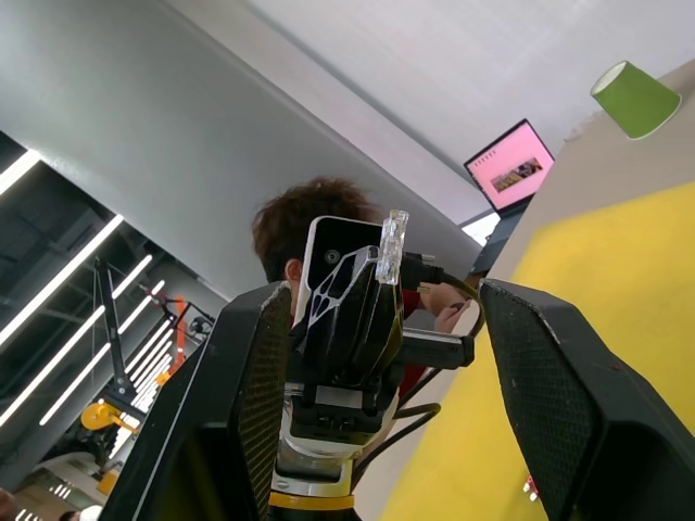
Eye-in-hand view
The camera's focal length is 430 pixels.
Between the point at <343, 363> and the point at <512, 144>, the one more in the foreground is the point at <343, 363>.
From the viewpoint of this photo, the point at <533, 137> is 44.4 inches away.
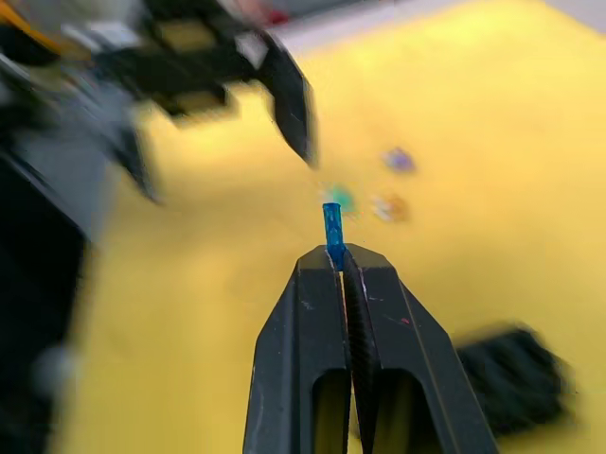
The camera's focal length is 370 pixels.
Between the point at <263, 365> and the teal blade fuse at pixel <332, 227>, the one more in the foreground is the point at <263, 365>.
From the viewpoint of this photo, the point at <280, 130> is 6.7 inches away.
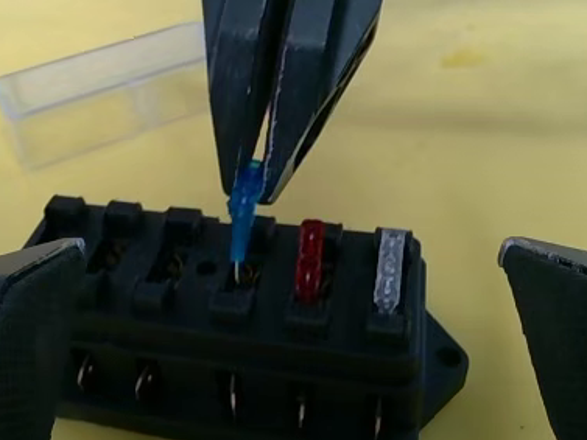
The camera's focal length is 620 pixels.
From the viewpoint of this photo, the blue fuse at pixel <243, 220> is 4.6 inches away.
